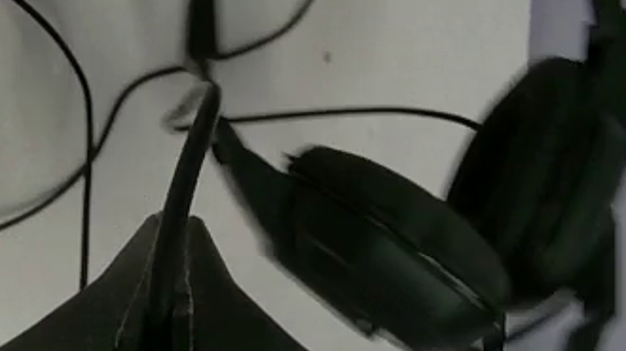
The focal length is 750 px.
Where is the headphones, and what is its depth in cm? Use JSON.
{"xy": [418, 268], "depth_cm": 23.1}
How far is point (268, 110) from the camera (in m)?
0.451
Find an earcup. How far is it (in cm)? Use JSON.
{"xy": [370, 190], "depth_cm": 23.6}
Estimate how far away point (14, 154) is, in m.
0.363
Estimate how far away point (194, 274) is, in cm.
10.7
